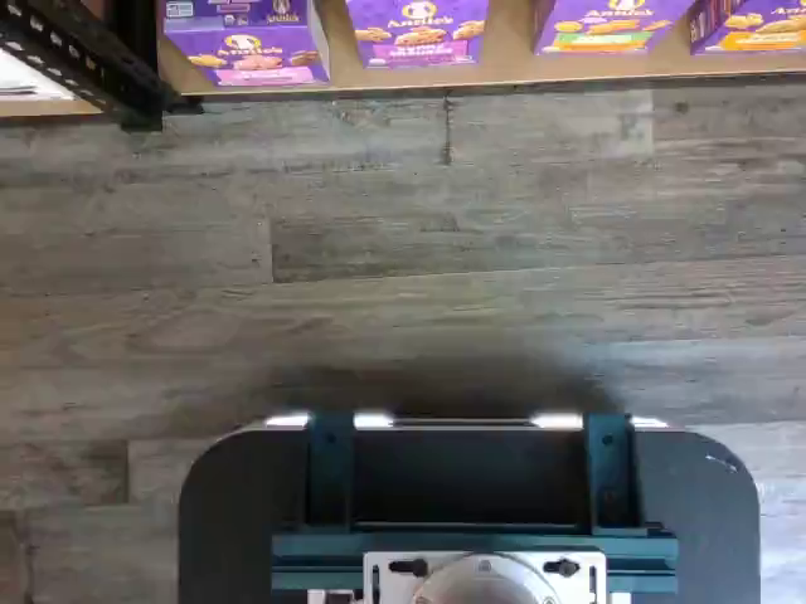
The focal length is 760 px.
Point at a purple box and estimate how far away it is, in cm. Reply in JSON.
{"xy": [398, 32], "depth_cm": 80.7}
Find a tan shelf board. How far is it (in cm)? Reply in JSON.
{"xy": [508, 62], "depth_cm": 92.4}
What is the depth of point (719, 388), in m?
0.979
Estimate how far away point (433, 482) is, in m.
0.657
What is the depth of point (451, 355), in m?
0.988
